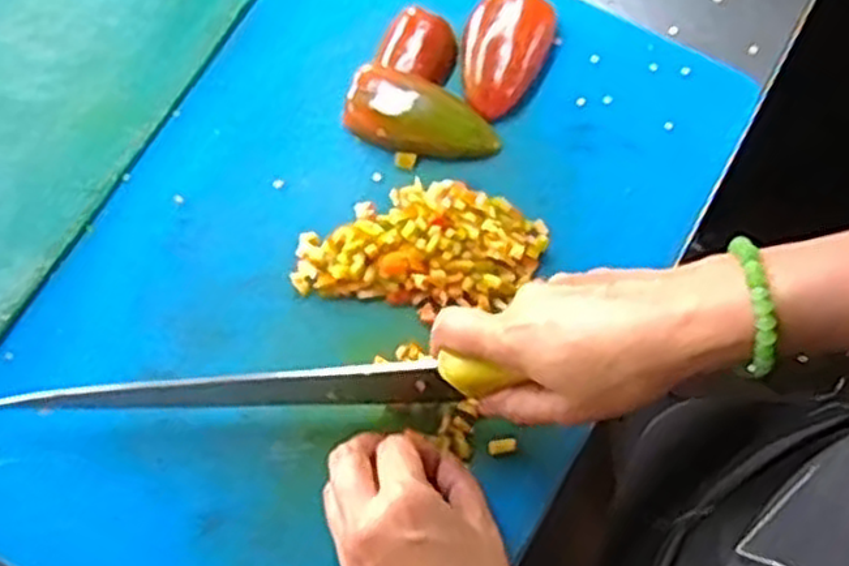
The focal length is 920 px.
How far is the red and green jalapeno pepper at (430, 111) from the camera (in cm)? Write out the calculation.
Endpoints: (346, 96), (500, 143)
Real size: about 9.5 cm
Apparent size = sqrt((500 - 346)^2 + (143 - 96)^2) = 161 px
Distance = focal length * real size / apparent size = 920 * 9.5 / 161 = 54.3 cm
